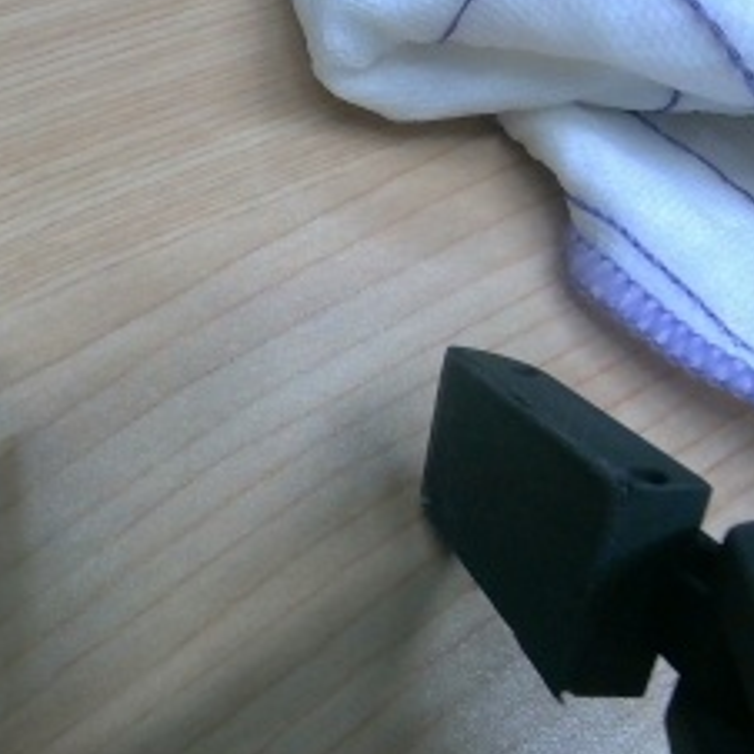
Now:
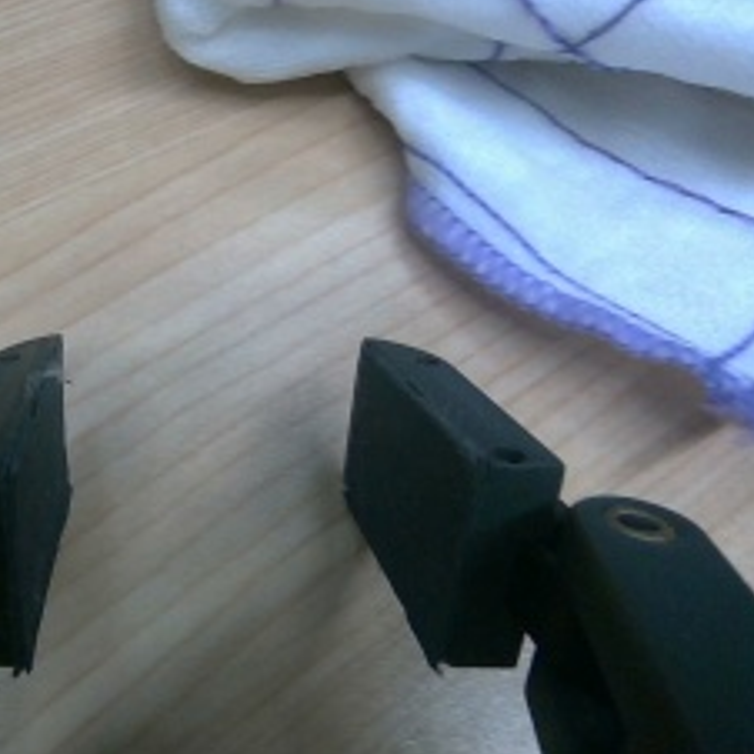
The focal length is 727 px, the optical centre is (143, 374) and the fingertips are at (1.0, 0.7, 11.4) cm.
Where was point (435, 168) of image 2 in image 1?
[607, 225]
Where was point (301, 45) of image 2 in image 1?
[461, 84]
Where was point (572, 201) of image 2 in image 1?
out of view
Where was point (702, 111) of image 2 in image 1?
out of view
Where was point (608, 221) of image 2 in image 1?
out of view
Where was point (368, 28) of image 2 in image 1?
[537, 71]
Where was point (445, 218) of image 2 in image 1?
[619, 280]
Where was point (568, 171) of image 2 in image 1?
[751, 235]
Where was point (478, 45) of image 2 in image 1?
[654, 94]
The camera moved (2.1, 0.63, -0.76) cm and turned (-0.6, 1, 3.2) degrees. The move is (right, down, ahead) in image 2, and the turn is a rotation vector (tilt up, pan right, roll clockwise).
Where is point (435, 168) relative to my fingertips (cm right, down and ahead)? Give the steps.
In image 1: (607, 225)
Lens distortion: small
Corrected for the turn = (607, 225) rotated by (0.6, -1, -3.2) degrees = (581, 194)
Shift in x = 581 - 435 = 146 px
Pixels from centre = 581 - 143 = 438 px
Depth = (focal length × move right - pixels from centre × move ahead) / shift = (727 × 2.1 - 438 × (-0.76)) / 146 = (1526.7 - (-332.88)) / 146 = 1859.58 / 146 = 12.7 cm
Right of the camera = (x - centre x) × depth / focal length = (435 - 143) × 12.7 / 727 = 5.1 cm
Down from the camera = (y - centre y) × depth / focal length = (168 - 374) × 12.7 / 727 = -3.6 cm
From the fingertips = (right, down, depth) - fingertips = (5.1, -3.6, 12.7) - (1.0, 0.7, 11.4) = (4.1, -4.3, 1.3) cm
Between the fingers? no
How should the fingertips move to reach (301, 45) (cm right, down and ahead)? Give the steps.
In image 1: (461, 84)
Lens distortion: small
Corrected for the turn = (461, 84) rotated by (0.6, -1, -3.2) degrees = (431, 60)
Shift in x = 431 - 301 = 130 px
Pixels from centre = 431 - 143 = 288 px
Depth = (focal length × move right - pixels from centre × move ahead) / shift = (727 × 2.1 - 288 × (-0.76)) / 130 = (1526.7 - (-218.88)) / 130 = 1745.58 / 130 = 13.4 cm
Right of the camera = (x - centre x) × depth / focal length = (301 - 143) × 13.4 / 727 = 2.9 cm
Down from the camera = (y - centre y) × depth / focal length = (45 - 374) × 13.4 / 727 = -6.1 cm
From the fingertips = (right, down, depth) - fingertips = (2.9, -6.1, 13.4) - (1.0, 0.7, 11.4) = (1.9, -6.8, 2.0) cm
Between the fingers? no
